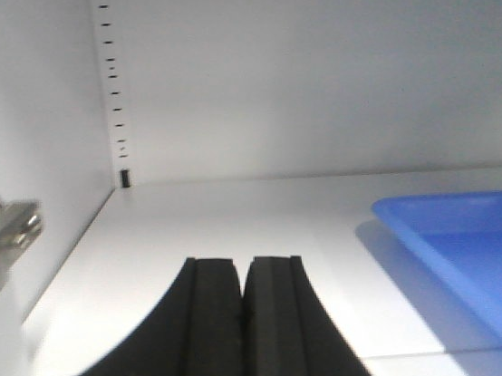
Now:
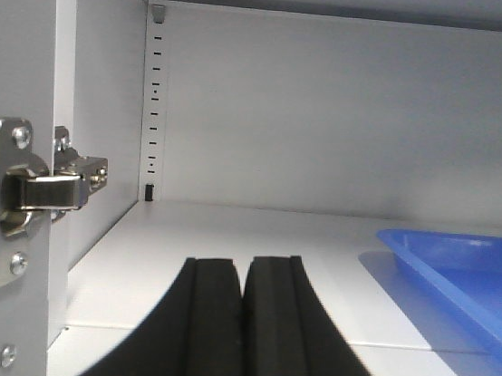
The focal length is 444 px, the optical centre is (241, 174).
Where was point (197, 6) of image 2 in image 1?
out of view
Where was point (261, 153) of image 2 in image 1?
[240, 120]
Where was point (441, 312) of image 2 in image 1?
[450, 294]
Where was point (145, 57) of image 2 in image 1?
[92, 30]
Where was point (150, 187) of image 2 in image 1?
[126, 172]
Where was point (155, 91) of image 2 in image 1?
[111, 68]
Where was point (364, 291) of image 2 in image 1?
[364, 278]
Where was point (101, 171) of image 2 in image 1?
[31, 221]
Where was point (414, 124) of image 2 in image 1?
[402, 66]
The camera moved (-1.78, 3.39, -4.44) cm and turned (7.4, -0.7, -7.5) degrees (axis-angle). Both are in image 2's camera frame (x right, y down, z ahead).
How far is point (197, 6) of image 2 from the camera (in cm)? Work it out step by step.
Match in image 1: out of view, so can't triangulate
Estimated depth ≈ 56.4 cm
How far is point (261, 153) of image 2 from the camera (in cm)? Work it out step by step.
Match in image 1: (240, 120)
Lens distortion: small
With the camera's turn undone = (240, 120) rotated by (-7.4, 0.7, 7.5) degrees = (249, 178)
Shift in y = 178 - 153 = 25 px
Pixels from centre = 178 - 174 = 4 px
Depth = (focal length * move down - pixels from centre * move ahead) / shift = (444 * 3.39 - 4 * (-4.44)) / 25 = (1505.16 - (-17.76)) / 25 = 1522.92 / 25 = 60.9 cm
